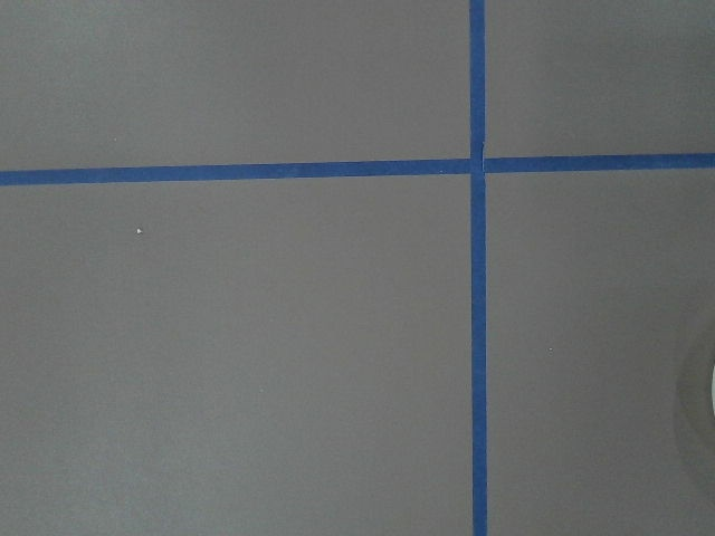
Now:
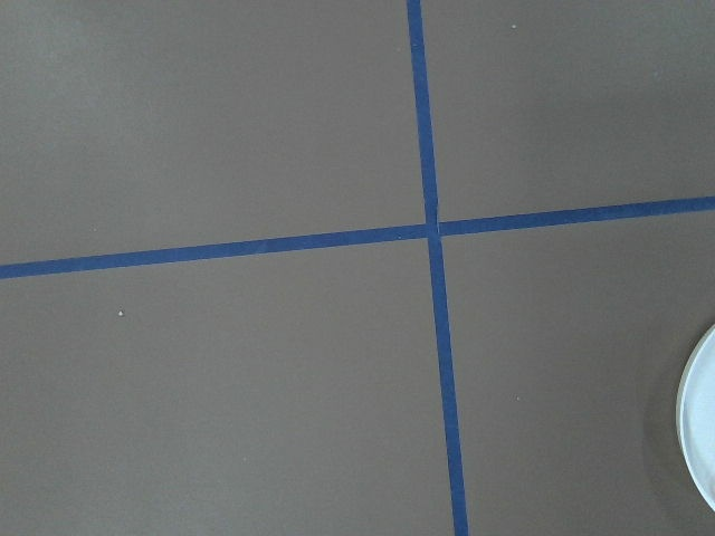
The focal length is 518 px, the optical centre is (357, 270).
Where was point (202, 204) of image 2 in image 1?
[232, 120]
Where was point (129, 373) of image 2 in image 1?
[143, 295]
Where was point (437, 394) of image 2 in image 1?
[467, 339]
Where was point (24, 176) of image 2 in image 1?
[40, 76]
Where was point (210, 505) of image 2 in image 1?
[222, 437]
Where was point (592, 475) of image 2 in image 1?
[619, 432]
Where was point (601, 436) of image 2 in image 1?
[632, 393]
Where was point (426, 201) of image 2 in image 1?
[472, 134]
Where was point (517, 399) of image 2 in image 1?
[550, 350]
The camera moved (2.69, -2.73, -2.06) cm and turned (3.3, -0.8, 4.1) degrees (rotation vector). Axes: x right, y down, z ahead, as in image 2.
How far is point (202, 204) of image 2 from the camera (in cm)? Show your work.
Same point in image 1: (232, 120)
Lens distortion: small
With the camera's turn undone = (232, 120) rotated by (-3.3, 0.8, -4.1) degrees = (232, 161)
Parallax in y = 161 - 204 = -43 px
Pixels from centre = 161 - 270 = -109 px
Depth = (focal length * move down - pixels from centre * move ahead) / parallax = (518 * (-2.73) - (-109) * (-2.06)) / (-43) = (-1414.14 - 224.54) / (-43) = -1638.68 / (-43) = 38.1 cm
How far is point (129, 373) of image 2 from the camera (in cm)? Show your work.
Same point in image 1: (143, 295)
Lens distortion: small
With the camera's turn undone = (143, 295) rotated by (-3.3, 0.8, -4.1) degrees = (154, 340)
Parallax in y = 340 - 373 = -33 px
Pixels from centre = 340 - 270 = 70 px
Depth = (focal length * move down - pixels from centre * move ahead) / parallax = (518 * (-2.73) - 70 * (-2.06)) / (-33) = (-1414.14 - (-144.2)) / (-33) = -1269.94 / (-33) = 38.5 cm
